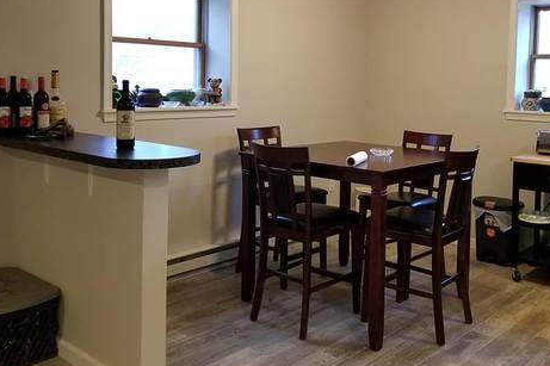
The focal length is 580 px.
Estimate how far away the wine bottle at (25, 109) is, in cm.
291.8
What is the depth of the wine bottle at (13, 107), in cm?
290.0
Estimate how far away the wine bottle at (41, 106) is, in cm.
294.7
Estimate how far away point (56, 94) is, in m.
2.98
